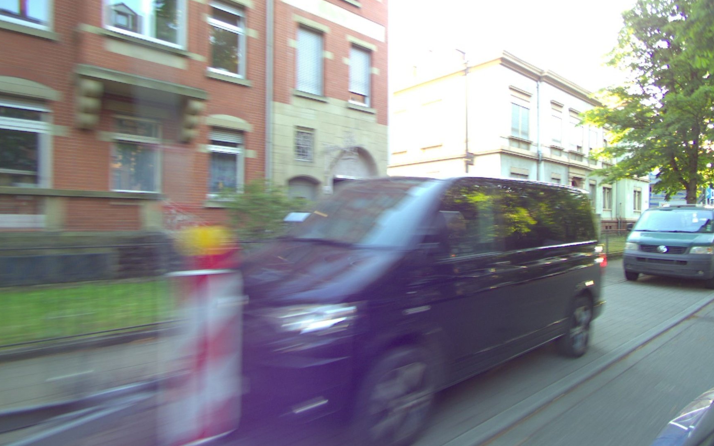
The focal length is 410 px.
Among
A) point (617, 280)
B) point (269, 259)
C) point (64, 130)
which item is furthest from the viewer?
point (617, 280)

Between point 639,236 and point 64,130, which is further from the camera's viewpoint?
point 639,236

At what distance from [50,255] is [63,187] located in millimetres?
2171

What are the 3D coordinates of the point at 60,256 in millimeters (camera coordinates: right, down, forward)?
(-5901, 638, 8106)

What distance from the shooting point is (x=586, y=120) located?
58.5 feet

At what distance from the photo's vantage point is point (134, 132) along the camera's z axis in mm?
10762

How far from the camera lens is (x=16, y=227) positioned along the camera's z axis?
7.67m

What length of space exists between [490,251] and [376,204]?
100 centimetres

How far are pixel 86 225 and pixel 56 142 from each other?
237 cm

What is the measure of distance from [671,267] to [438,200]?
374 inches

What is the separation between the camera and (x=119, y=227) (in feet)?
33.1

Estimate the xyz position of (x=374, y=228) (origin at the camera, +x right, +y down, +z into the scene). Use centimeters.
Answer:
(13, 4, 307)

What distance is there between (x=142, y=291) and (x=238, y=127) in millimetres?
6388

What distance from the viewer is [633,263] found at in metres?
10.4

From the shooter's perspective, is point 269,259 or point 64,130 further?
point 64,130

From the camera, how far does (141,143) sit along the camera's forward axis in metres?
10.8

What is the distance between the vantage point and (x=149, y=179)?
11081mm

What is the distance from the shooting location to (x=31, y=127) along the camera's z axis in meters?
9.19

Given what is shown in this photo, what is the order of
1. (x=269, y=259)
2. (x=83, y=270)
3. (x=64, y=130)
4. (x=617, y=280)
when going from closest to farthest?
(x=269, y=259)
(x=83, y=270)
(x=64, y=130)
(x=617, y=280)

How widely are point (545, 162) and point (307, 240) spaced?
23.8m

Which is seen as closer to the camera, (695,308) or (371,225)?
(371,225)

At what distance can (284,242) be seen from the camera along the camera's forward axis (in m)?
3.36

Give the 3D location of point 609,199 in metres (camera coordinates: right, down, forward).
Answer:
(19.44, -1.78, 31.54)
